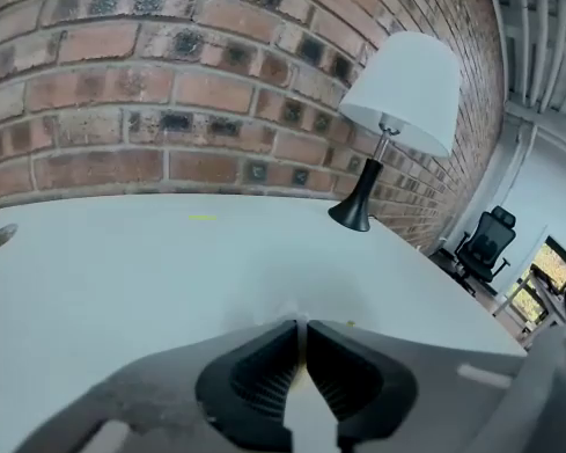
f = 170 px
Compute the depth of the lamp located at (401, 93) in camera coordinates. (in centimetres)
17.3 cm.

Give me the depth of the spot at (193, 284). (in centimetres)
14.5 cm.

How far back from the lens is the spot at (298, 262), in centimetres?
20.6 cm.

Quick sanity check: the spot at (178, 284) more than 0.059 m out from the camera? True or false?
True.

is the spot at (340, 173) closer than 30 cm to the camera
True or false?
False.

